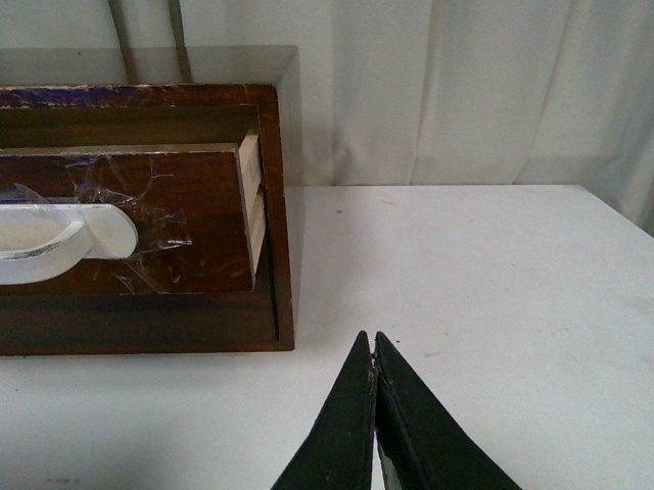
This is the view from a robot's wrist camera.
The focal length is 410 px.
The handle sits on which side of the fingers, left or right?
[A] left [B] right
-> A
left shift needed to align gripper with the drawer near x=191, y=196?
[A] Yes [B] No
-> A
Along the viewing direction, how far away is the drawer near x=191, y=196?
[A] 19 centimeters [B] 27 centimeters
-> A
